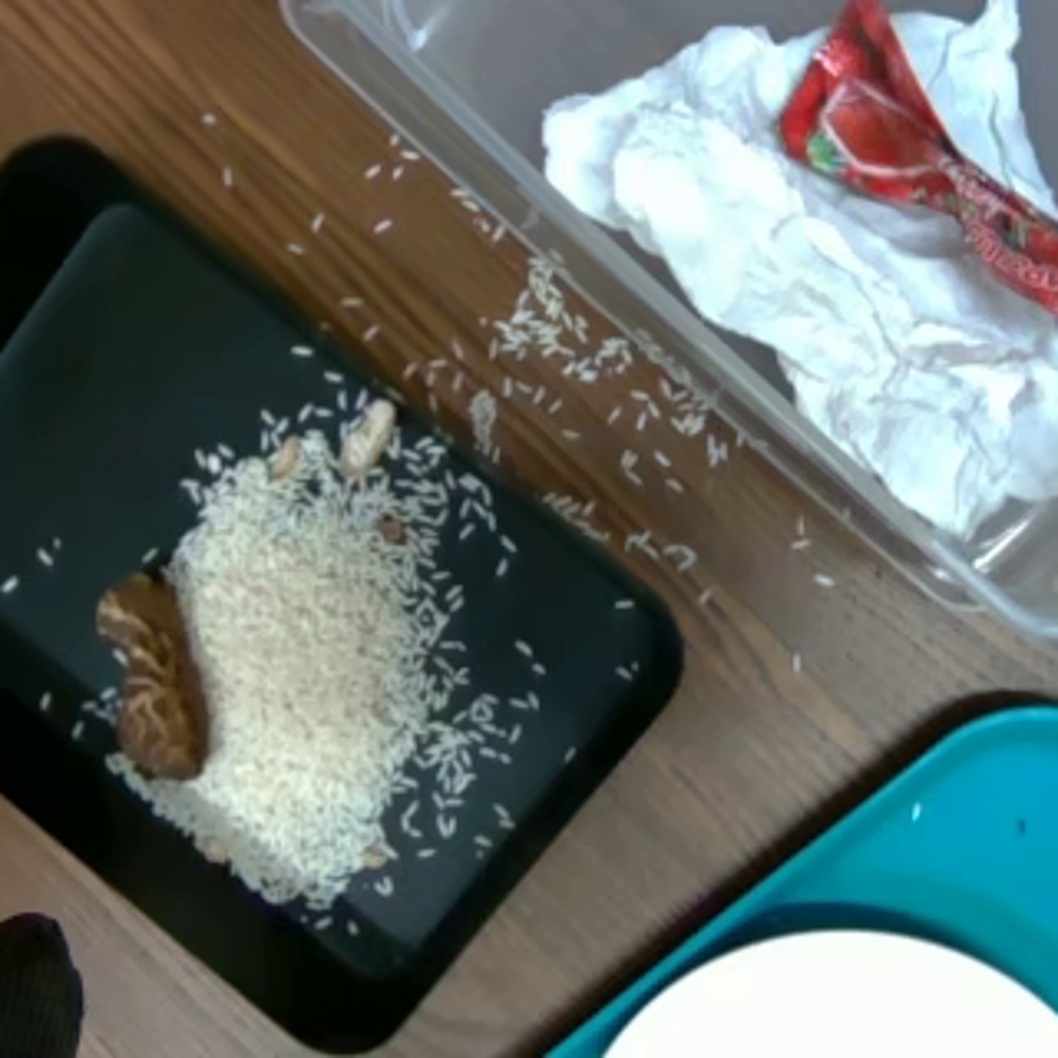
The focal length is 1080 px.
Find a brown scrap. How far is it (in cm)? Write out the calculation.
Pixel: (163, 725)
Edges: (133, 577), (174, 778)
Size in the image = √((174 − 133)² + (778 − 577)²) = 205 px
Physical size ≈ 7.0 cm
Distance = focal length × physical size ÷ size in the image = 1080 × 7.0 ÷ 205 = 36.9 cm
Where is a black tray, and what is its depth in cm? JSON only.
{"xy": [87, 358], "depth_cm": 37.5}
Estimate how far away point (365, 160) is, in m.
0.365
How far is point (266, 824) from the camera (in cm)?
38.0
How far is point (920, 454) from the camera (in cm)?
30.9
